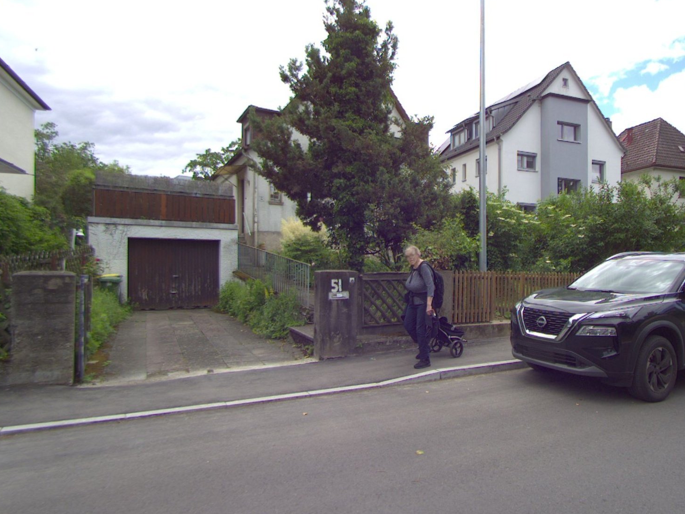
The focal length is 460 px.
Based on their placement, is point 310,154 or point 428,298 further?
point 310,154

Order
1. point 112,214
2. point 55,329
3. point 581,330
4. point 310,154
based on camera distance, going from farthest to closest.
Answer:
point 112,214, point 310,154, point 55,329, point 581,330

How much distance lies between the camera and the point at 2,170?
20.3 meters

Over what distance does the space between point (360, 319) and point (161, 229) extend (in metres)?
8.64

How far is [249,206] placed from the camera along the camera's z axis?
1759cm

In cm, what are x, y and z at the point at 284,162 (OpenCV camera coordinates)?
(-111, -175, 913)

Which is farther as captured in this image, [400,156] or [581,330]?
[400,156]

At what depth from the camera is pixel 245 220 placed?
1818cm

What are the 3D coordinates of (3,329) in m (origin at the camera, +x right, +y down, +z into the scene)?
(-3.68, 0.76, 5.43)

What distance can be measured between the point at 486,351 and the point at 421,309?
1.61 meters

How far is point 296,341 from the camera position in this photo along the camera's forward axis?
25.8 feet

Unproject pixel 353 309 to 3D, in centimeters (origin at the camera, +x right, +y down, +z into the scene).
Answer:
(19, 78, 710)

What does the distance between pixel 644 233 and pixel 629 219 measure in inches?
17.6

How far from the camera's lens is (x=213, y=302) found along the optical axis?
1406 cm

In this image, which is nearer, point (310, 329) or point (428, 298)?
point (428, 298)

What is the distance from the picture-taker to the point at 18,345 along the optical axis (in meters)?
5.42

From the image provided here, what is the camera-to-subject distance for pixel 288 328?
820cm

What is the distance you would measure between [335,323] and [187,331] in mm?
3903

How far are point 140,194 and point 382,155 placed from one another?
24.4 ft

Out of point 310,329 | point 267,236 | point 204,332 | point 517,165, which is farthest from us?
point 517,165

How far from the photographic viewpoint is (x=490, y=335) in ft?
26.7

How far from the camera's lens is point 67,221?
19.0 meters

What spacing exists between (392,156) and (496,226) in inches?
115
